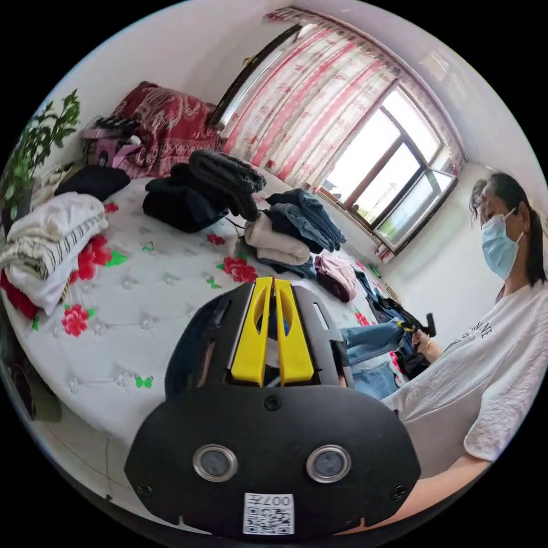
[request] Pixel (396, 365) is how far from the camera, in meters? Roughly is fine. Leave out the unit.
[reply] 0.71
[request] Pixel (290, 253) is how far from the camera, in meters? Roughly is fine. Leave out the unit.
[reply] 0.67
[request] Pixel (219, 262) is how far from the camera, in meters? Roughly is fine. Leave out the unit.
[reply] 0.53
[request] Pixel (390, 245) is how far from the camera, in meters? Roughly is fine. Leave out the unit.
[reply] 1.82
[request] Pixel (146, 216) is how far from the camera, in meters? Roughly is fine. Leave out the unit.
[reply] 0.46
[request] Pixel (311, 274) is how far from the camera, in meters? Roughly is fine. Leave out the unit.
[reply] 0.81
